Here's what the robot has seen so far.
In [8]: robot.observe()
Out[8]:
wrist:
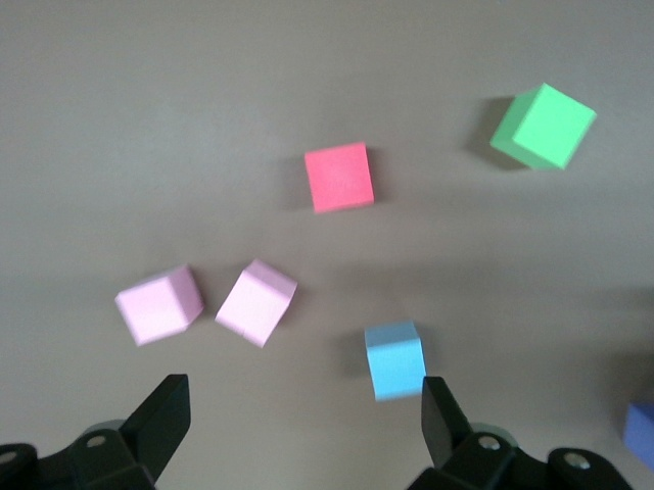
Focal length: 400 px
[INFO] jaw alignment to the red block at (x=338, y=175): 2 cm right, 12 cm up.
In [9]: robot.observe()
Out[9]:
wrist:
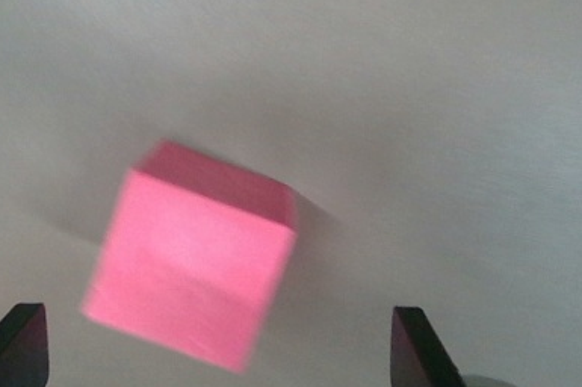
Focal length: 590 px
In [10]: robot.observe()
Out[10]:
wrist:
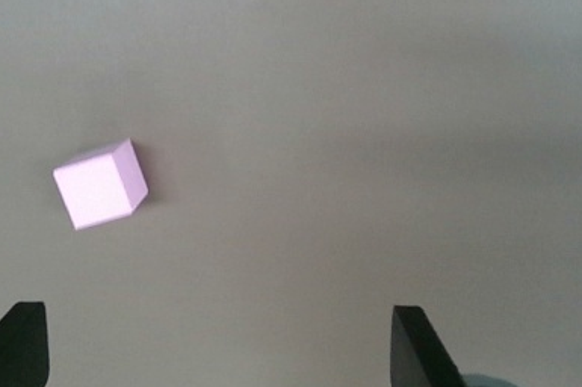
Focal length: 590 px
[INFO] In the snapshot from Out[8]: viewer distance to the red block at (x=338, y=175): 40 cm.
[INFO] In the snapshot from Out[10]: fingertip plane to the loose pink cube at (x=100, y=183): 38 cm.
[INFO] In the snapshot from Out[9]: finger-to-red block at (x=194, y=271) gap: 5 cm.
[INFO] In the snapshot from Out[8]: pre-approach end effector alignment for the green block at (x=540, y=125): 22 cm right, 16 cm up.
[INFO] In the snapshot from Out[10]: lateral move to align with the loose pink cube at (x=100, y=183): 14 cm left.
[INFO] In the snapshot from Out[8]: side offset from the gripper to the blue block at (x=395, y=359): 8 cm right.
